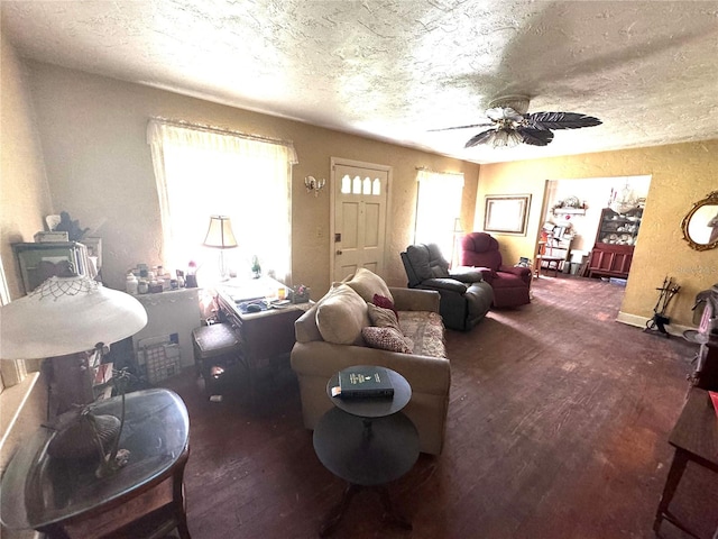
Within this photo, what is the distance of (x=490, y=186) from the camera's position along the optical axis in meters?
5.34

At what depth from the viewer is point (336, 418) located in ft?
4.76

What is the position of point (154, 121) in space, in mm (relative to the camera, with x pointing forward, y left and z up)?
(2252, 1648, 1188)

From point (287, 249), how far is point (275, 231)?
0.24 m

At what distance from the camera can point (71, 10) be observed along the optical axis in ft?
4.42

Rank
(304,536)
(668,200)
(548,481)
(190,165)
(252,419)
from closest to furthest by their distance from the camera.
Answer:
(304,536)
(548,481)
(252,419)
(190,165)
(668,200)

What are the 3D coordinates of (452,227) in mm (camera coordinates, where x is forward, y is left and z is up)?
(5156, -1727, 775)

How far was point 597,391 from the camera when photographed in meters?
2.37

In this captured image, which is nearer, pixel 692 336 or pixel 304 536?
pixel 304 536

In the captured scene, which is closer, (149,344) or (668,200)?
(149,344)

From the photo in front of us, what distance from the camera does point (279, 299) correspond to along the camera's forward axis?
7.61ft

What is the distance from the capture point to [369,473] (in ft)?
3.91

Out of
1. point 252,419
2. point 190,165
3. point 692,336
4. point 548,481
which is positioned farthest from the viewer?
point 692,336

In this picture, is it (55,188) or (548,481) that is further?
(55,188)

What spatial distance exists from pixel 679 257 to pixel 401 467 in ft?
15.0

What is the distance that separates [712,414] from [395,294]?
82.2 inches

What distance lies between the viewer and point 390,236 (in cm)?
429

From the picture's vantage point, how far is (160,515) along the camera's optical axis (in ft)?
3.47

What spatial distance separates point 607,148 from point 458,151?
1.95m

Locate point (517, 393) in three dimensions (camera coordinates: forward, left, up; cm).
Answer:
(230, -131, -102)

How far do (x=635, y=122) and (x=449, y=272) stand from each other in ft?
7.98

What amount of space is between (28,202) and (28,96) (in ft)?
2.73

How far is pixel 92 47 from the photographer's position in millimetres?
1679
